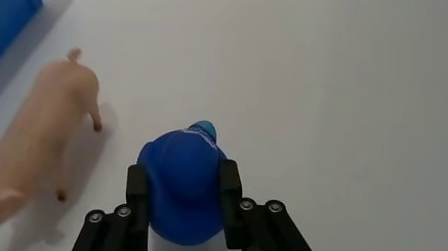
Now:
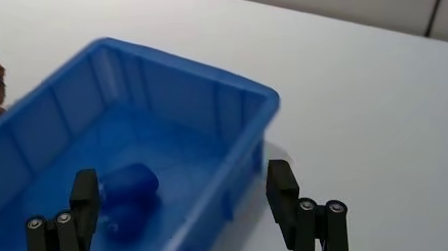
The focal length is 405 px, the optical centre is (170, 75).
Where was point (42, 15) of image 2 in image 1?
out of view
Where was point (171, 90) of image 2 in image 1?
out of view
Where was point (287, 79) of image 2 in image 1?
out of view
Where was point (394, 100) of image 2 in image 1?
out of view
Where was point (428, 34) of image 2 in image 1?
out of view
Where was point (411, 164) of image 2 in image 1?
out of view
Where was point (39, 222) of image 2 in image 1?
on the gripper
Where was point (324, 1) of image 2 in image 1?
out of view
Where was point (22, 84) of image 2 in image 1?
out of view
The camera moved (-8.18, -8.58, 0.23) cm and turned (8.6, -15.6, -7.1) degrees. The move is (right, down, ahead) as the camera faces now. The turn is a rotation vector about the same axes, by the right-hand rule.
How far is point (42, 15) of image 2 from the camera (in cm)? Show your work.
Match in image 1: out of view, so can't triangulate
Depth by eye ≈ 56.6 cm
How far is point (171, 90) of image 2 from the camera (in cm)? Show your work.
Match in image 1: out of view, so can't triangulate
Depth by eye ≈ 34.7 cm
